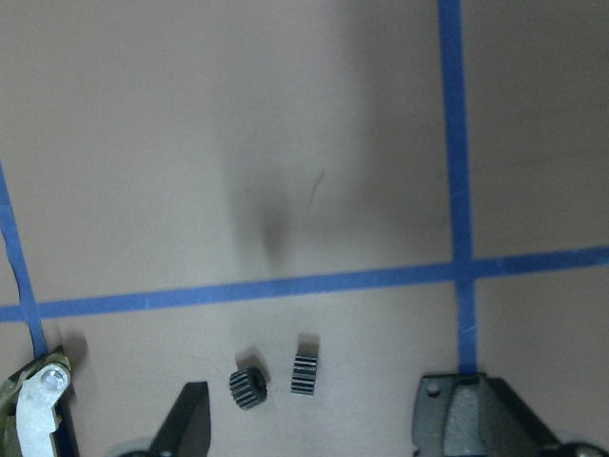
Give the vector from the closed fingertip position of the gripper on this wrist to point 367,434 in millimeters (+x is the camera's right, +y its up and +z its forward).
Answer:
(22, -58, 90)

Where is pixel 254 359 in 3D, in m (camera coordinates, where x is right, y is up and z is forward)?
(-0.029, -0.072, 0.246)

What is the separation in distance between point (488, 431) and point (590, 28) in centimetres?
17.9

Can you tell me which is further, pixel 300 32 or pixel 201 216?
pixel 201 216

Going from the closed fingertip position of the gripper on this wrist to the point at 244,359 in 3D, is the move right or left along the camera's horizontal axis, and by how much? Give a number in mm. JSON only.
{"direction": "left", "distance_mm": 48}

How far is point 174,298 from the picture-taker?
0.794 ft

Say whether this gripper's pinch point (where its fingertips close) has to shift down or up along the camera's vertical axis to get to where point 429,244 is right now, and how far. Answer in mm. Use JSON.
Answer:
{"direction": "up", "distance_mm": 50}

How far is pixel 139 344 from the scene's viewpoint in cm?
24.9

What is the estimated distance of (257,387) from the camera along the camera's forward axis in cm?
23.6

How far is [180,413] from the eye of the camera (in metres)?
0.123

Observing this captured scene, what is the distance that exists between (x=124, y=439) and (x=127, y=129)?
18.1 cm

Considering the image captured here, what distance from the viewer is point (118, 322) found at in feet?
0.812

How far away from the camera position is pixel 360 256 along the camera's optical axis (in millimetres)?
228

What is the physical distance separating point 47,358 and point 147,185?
112 millimetres

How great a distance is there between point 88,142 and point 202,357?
0.130m

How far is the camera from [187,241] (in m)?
0.235

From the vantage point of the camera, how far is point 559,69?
0.661 feet

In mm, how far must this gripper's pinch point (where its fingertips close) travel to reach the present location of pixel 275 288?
85

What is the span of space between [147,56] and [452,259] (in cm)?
18.2

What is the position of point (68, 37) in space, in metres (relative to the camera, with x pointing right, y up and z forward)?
(-0.118, 0.095, 0.217)

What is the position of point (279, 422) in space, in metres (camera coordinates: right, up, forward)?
(-0.016, -0.110, 0.253)

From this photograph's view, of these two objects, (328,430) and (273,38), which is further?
(328,430)

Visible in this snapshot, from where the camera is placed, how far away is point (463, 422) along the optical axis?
233mm

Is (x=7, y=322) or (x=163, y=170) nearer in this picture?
(x=163, y=170)
